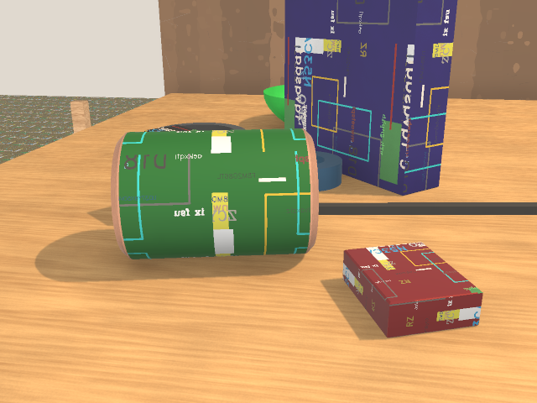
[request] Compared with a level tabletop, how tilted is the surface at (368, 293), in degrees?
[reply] 90
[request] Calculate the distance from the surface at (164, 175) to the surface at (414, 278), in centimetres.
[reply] 14
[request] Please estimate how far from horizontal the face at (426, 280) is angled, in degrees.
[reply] 0
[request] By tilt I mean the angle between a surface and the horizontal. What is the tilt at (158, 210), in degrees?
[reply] 83
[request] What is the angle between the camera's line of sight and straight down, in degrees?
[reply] 71
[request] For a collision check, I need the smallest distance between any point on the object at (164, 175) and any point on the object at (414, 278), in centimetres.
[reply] 2
